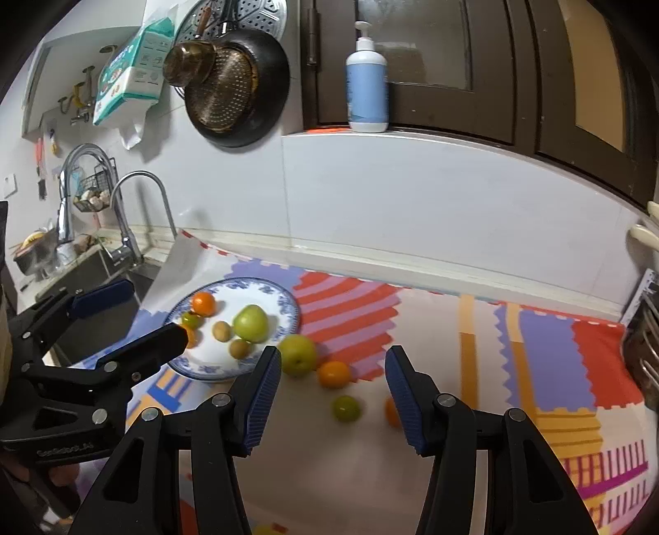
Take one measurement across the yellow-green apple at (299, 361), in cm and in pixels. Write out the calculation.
Physical size ~ 4.8 cm
Endpoints: (294, 334), (303, 376)
Size in the image = sqrt((303 - 294)**2 + (376 - 334)**2) = 43 px
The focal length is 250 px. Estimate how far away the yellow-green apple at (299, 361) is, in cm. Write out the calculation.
Distance from the camera = focal length * physical size / size in the image = 250 * 4.8 / 43 = 27.9 cm
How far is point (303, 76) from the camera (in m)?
0.33
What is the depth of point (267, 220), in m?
0.45
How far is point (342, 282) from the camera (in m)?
0.43
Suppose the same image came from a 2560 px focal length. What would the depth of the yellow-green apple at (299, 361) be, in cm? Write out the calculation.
Distance from the camera = focal length * physical size / size in the image = 2560 * 4.8 / 43 = 285.8 cm
